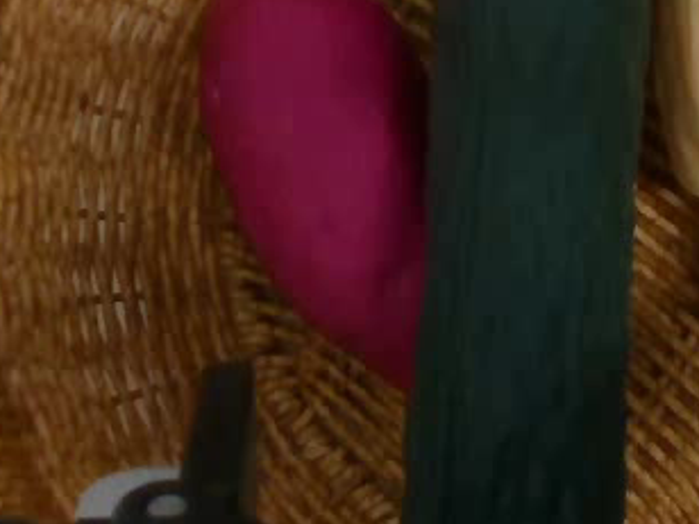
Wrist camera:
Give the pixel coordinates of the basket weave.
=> 57,196
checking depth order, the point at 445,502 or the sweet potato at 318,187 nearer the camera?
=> The point at 445,502
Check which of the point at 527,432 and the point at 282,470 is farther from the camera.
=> The point at 282,470
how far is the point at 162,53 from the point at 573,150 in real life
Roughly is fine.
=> About 112 millimetres
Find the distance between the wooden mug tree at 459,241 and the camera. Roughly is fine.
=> Wooden mug tree not visible
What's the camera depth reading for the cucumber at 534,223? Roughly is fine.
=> About 225 millimetres
